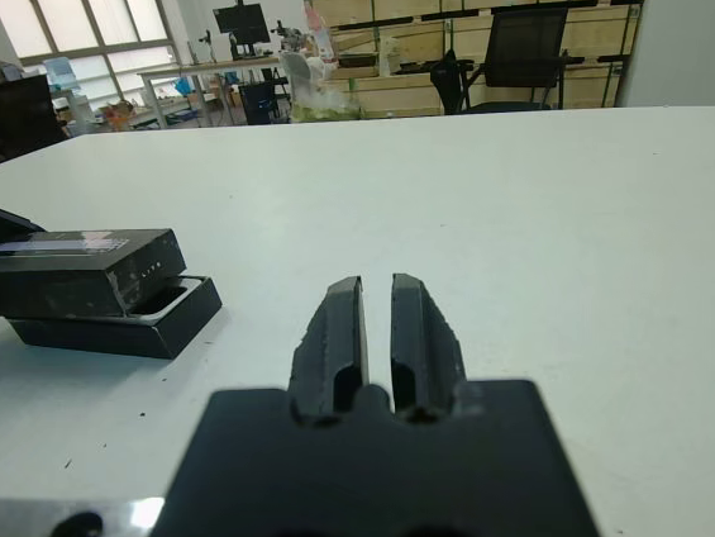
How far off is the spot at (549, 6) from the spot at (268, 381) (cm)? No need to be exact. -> 304
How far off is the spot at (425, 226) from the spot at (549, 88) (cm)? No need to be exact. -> 240
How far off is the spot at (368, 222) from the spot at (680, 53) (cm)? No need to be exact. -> 269
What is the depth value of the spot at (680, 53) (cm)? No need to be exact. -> 201
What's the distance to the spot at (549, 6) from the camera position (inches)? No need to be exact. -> 94
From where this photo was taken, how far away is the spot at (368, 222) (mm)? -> 328
